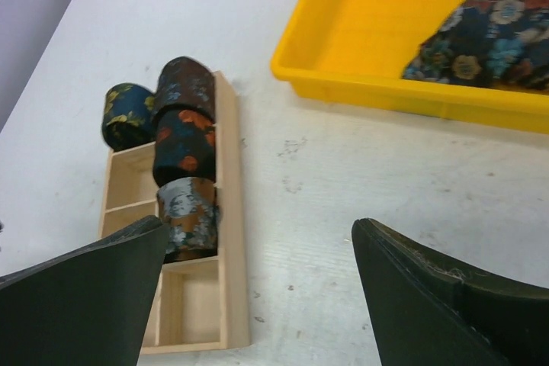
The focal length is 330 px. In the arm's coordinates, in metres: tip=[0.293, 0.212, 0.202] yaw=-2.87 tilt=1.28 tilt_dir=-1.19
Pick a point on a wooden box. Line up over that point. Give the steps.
Wooden box: at (199, 316)
Going straight down, the gripper lands at: (333, 274)
Error right in the image ≈ -0.146 m
Error up in the image ≈ -0.038 m
Image right, in the arm's axes = (cos(yaw), sin(yaw)) = (cos(-2.87), sin(-2.87)) = (-0.963, -0.268)
Image up, in the arm's axes = (-sin(yaw), cos(yaw)) = (0.268, -0.963)
Move = error right × image right + error up × image up = -0.146 × (-0.963, -0.268) + (-0.038) × (0.268, -0.963) = (0.130, 0.076) m
Target = tip + move = (0.293, 0.212) + (0.130, 0.076) = (0.423, 0.288) m
Length of the move = √(0.130² + 0.076²) = 0.151 m
Lined up to begin with (within 0.02 m)? 0.151 ≥ 0.02, so no
